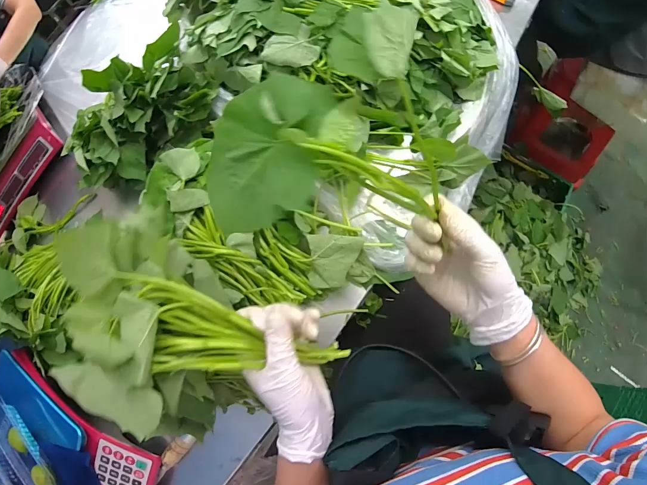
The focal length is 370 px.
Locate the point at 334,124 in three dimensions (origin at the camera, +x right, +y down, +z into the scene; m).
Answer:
(0.005, -0.061, 0.184)

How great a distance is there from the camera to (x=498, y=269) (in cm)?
27.1

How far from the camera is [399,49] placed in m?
0.175

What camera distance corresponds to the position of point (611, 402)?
83.1 cm

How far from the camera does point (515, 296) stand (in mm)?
280

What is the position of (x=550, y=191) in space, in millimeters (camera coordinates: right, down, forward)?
(791, -162, 1091)

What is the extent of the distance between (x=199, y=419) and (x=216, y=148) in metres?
0.280

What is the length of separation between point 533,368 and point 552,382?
3.0cm

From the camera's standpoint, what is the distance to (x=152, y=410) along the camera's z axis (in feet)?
0.707

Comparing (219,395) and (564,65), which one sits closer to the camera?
(219,395)

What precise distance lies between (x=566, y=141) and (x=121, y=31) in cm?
165.7

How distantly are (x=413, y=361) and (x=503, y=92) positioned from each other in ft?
1.405

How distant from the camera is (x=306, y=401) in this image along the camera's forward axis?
0.273 meters

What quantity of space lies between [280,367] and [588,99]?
103.3cm

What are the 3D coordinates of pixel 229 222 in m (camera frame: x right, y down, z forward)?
(-0.053, -0.011, 0.202)

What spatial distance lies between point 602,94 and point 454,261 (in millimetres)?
864

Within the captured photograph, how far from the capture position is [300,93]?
0.596ft

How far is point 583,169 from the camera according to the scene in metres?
1.105

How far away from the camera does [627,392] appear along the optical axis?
770 mm
